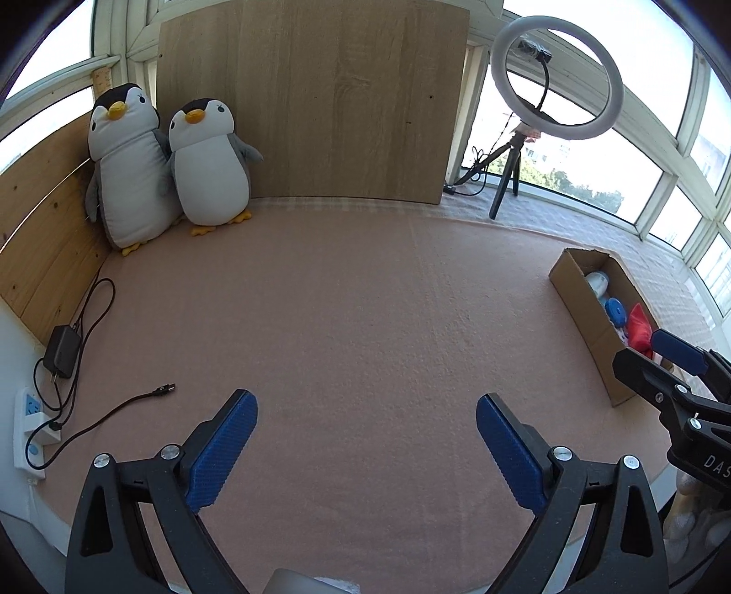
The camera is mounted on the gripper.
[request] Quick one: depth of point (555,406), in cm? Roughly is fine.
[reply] About 27 cm
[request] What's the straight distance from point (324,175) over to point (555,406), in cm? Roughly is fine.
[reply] About 50 cm
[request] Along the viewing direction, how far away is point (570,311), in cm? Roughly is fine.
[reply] About 36 cm
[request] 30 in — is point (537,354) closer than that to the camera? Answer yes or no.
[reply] Yes
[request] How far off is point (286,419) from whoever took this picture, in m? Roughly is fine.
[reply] About 0.24 m
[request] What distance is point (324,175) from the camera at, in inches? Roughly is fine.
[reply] About 18 in
